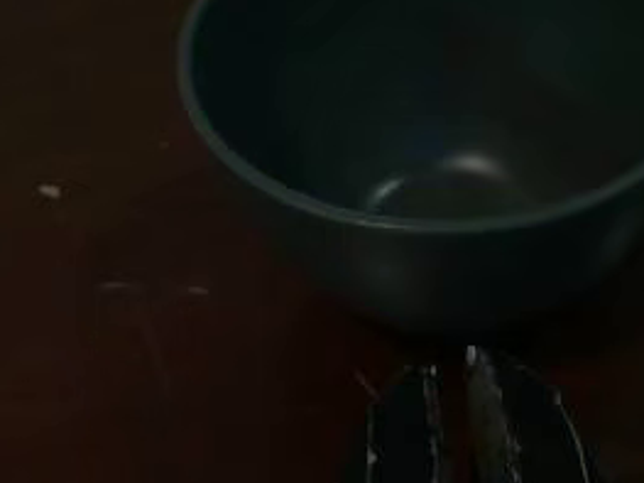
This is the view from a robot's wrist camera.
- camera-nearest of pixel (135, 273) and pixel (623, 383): pixel (623, 383)
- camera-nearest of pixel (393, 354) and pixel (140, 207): pixel (393, 354)
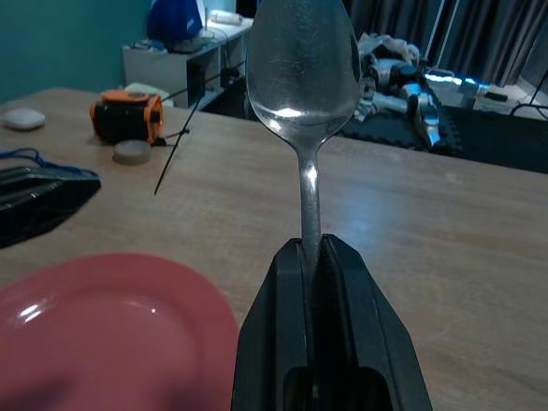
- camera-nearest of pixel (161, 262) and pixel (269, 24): pixel (269, 24)
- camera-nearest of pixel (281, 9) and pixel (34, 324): pixel (281, 9)
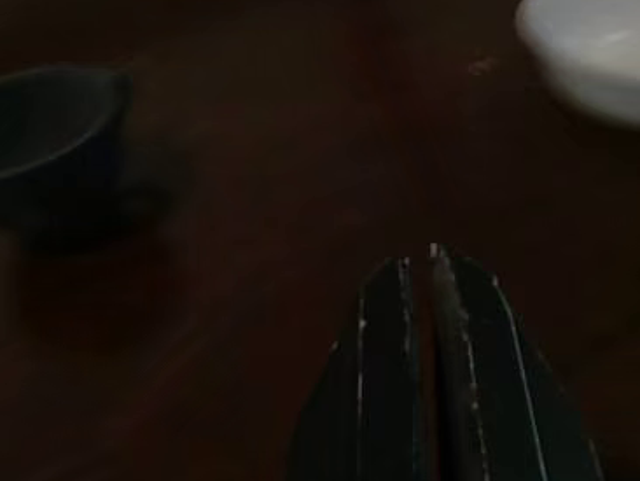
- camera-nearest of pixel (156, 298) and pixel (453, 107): pixel (156, 298)
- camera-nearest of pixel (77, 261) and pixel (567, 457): pixel (567, 457)
